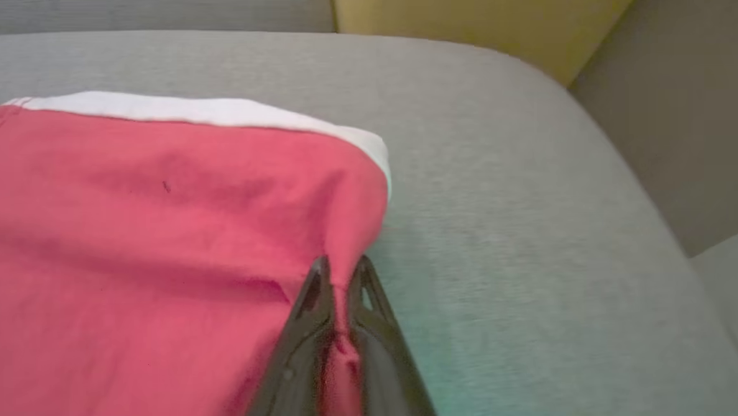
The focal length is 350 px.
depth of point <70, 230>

The depth is 131 millimetres.

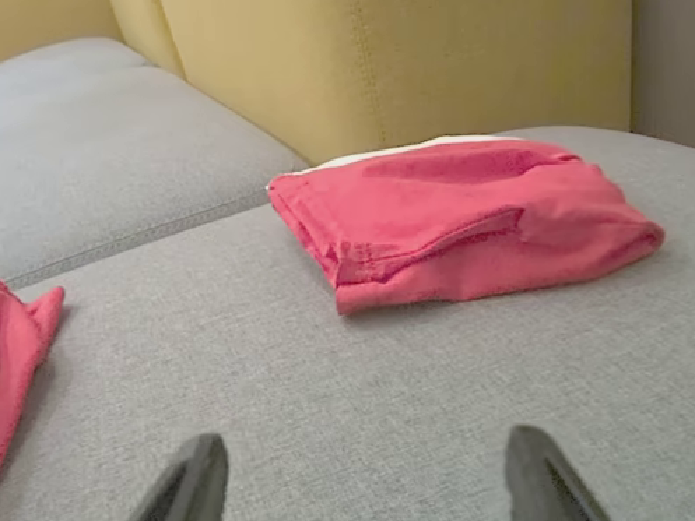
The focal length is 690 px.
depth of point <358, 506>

The depth is 219 millimetres.

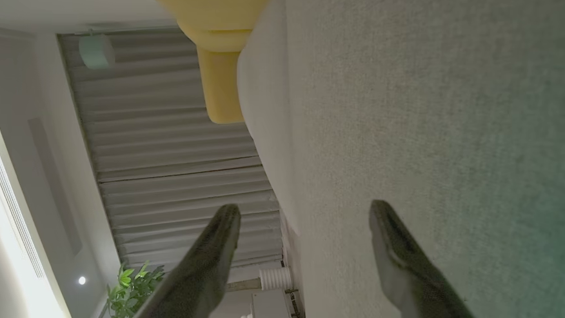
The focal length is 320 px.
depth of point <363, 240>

The depth is 188 millimetres.

